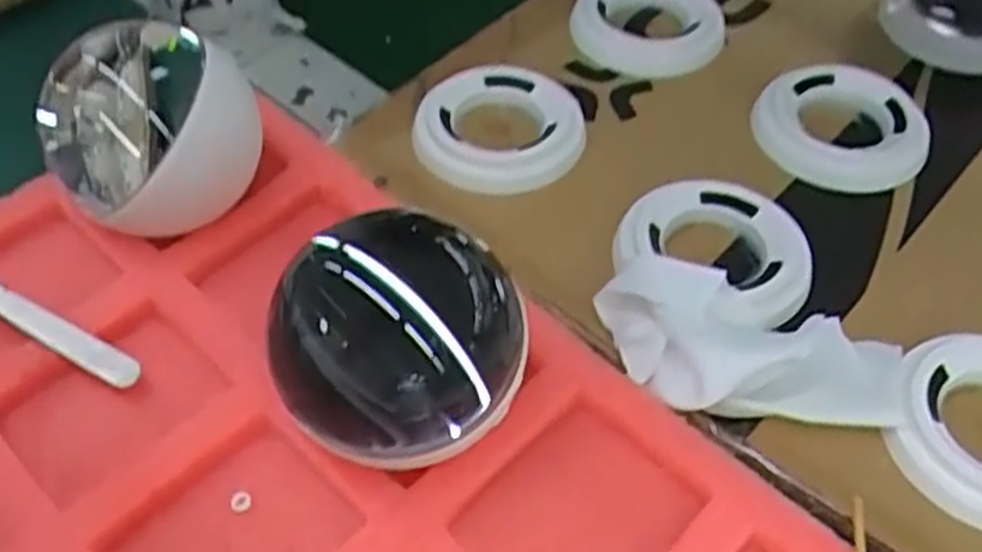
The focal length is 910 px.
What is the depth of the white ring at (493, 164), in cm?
38.7
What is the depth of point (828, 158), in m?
0.386
